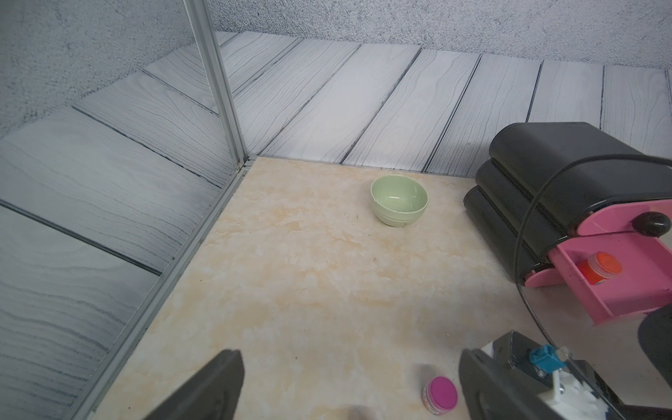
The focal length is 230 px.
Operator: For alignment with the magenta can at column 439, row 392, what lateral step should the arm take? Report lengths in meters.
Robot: 0.109 meters right
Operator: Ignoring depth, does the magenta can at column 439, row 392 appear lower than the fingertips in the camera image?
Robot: yes
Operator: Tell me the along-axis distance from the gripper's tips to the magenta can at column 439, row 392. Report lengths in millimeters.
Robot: 91 millimeters
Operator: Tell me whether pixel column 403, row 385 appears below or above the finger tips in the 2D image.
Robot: below
